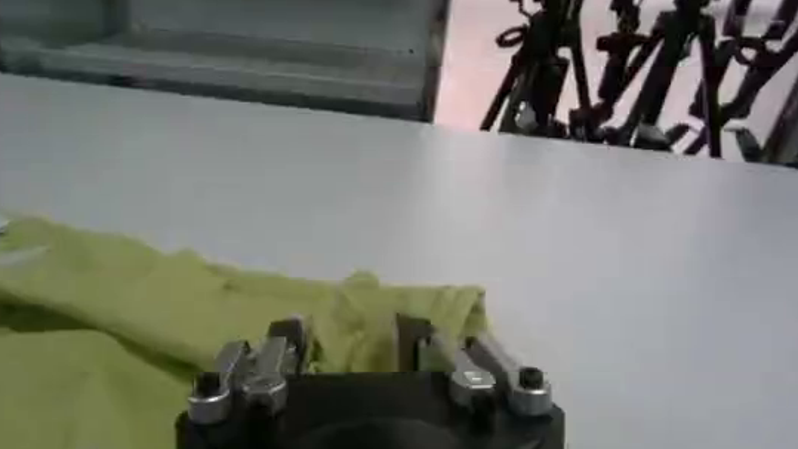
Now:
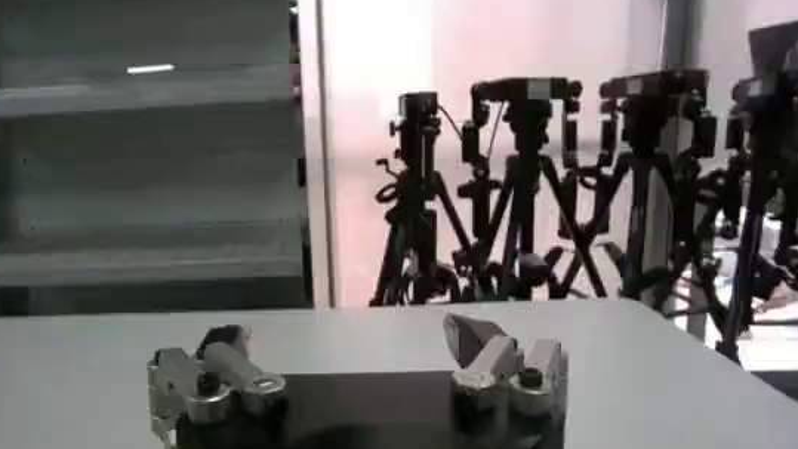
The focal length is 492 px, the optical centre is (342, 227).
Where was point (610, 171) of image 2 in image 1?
[779, 46]
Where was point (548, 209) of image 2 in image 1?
[689, 80]
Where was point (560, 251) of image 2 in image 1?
[685, 129]
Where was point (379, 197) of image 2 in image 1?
[501, 41]
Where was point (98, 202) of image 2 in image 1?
[209, 6]
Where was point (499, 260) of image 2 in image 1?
[617, 126]
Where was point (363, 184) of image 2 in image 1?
[489, 22]
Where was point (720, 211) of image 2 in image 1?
out of view
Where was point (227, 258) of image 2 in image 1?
[341, 79]
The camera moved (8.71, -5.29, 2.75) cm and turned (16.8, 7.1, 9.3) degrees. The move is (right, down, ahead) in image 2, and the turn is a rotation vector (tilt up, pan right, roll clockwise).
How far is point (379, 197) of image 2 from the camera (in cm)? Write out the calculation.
Same point in image 1: (501, 41)
Lens distortion: small
Without the rotation = (501, 41) rotated by (-16.8, -7.1, -9.3) degrees = (410, 180)
Disparity in x = 410 - 379 = 31 px
Pixels from centre = 410 - 342 = 68 px
Depth = (focal length · move right - pixels from centre · move ahead) / disparity = (492 · 8.71 - 68 · 2.75) / 31 = (4285.32 - 187) / 31 = 4098.32 / 31 = 132.2 cm
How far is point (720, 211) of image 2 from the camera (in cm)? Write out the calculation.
Same point in image 1: out of view, so can't triangulate
Depth ≈ 113.5 cm
